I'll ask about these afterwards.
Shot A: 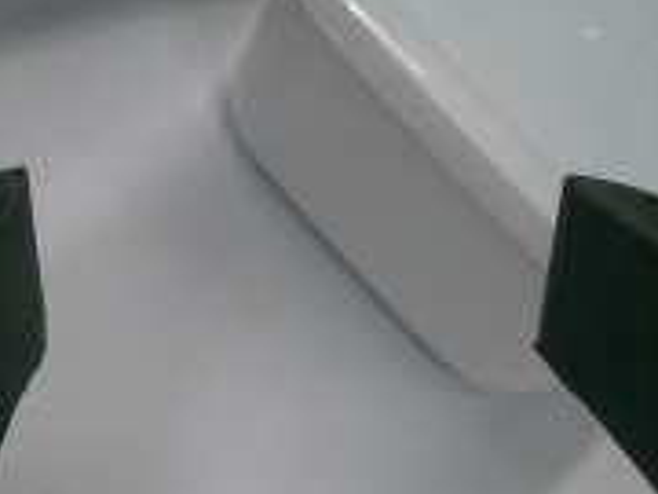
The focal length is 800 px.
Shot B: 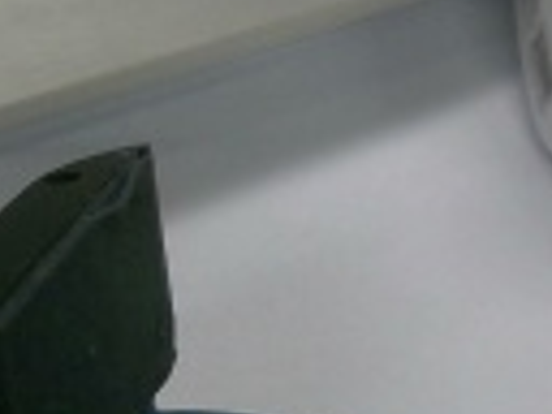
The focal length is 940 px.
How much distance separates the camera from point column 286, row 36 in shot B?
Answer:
303mm.
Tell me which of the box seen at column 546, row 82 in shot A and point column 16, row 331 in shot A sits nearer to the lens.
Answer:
Should be point column 16, row 331 in shot A.
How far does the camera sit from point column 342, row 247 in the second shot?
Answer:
I'd say 273mm.
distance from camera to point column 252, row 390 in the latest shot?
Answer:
The depth is 245mm.
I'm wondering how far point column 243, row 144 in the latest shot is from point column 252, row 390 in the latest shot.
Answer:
That's roughly 81mm.
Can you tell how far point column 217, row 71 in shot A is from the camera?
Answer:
216mm, roughly.
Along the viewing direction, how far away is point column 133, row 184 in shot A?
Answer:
That's 188mm.
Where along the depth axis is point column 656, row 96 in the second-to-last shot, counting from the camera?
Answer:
187mm, roughly.
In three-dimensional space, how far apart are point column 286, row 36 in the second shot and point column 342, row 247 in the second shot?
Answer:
They're about 74mm apart.
